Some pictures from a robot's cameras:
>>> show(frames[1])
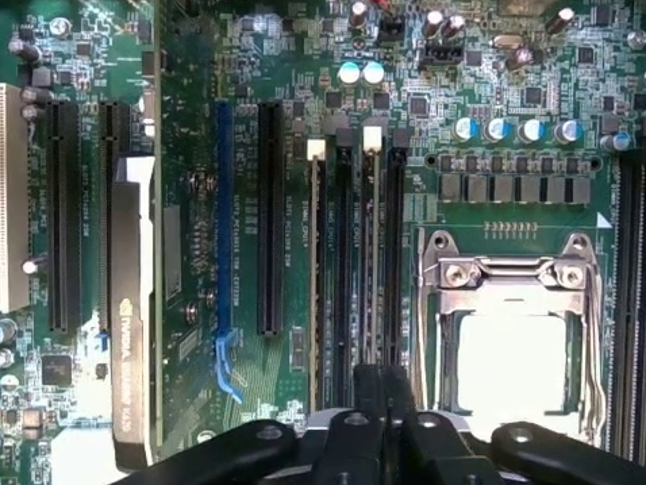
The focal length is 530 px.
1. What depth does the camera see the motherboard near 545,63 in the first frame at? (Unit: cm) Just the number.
20.5
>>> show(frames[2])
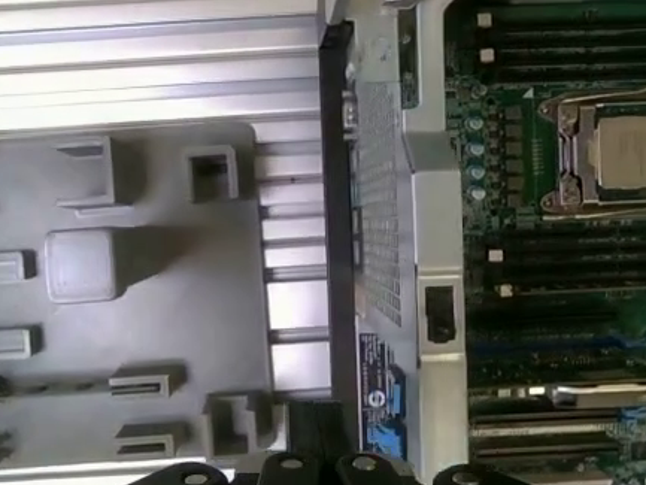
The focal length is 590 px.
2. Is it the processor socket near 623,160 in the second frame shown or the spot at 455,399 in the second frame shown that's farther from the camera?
processor socket near 623,160 in the second frame shown
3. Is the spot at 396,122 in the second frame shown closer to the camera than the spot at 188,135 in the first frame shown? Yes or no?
No
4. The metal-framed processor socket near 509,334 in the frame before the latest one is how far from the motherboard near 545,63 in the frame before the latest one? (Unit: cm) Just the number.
10.8
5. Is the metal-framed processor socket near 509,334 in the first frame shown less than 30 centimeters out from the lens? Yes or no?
Yes
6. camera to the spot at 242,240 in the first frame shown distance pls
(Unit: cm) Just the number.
21.4
